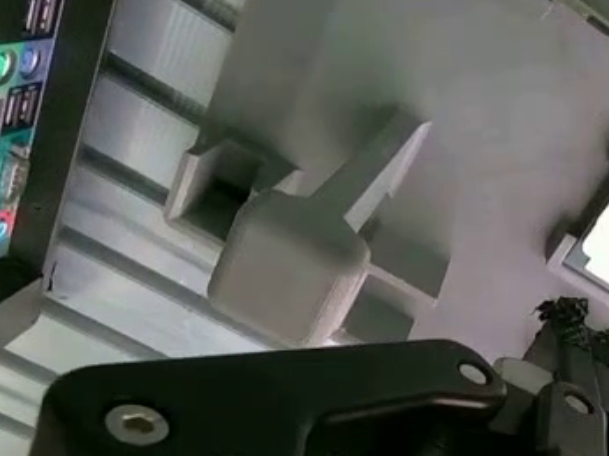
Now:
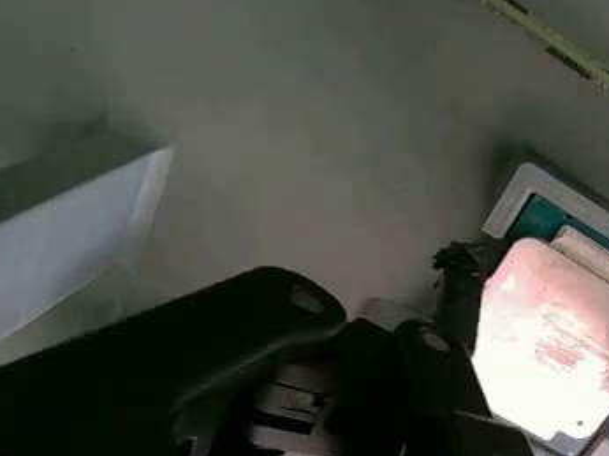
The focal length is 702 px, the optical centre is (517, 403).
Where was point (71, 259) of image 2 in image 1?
[391, 180]
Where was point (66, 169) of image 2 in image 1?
[400, 130]
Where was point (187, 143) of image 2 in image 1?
[441, 118]
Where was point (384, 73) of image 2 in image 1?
[560, 79]
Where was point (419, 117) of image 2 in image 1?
[577, 104]
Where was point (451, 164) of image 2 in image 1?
[592, 132]
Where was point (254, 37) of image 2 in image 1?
[489, 59]
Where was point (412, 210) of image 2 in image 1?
[567, 159]
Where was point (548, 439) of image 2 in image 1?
out of view
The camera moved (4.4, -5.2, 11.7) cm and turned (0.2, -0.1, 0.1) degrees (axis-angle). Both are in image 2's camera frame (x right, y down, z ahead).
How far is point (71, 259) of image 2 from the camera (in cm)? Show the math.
In image 1: (391, 180)
Lens distortion: too large to triangulate
Estimated depth ≈ 14.0 cm
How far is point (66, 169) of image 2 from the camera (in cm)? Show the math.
In image 1: (400, 130)
Lens distortion: too large to triangulate
Estimated depth ≈ 13.1 cm
